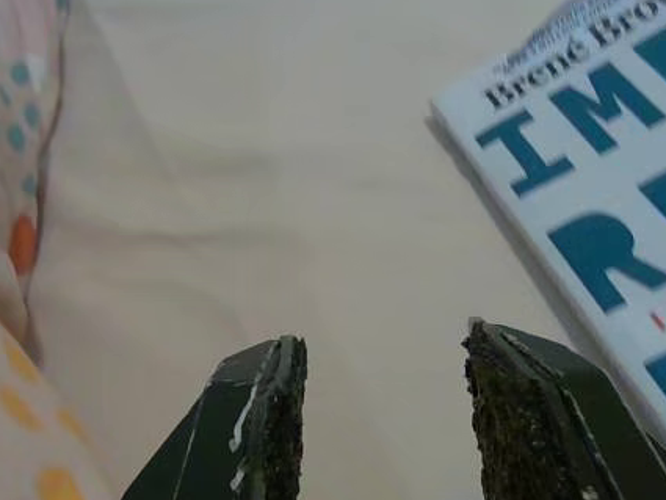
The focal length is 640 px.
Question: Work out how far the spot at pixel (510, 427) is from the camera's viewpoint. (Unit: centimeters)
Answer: 8.5 cm

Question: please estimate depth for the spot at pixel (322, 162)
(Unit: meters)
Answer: 0.301 m

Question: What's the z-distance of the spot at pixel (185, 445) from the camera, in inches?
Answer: 2.8 in

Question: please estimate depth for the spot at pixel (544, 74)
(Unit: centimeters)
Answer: 28.4 cm

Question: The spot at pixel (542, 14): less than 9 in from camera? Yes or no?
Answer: No

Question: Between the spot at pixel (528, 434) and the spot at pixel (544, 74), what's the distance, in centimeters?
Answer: 23.9 cm

